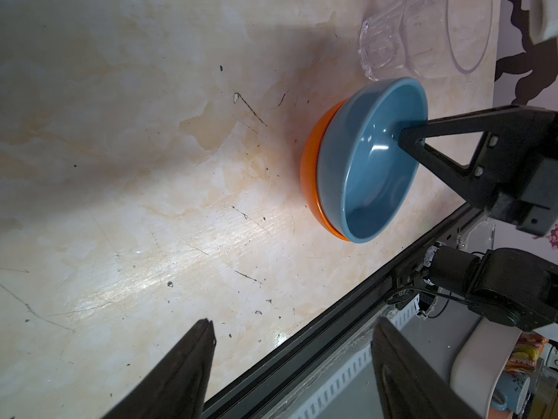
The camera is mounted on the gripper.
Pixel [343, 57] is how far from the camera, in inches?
9.0 inches.

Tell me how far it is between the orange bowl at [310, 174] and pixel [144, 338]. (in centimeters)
17.0 centimeters.

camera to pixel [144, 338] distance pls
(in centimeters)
18.5 centimeters.

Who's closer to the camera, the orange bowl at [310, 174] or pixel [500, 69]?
The orange bowl at [310, 174].

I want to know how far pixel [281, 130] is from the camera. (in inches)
8.2 inches.

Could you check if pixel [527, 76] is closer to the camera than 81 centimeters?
Yes.

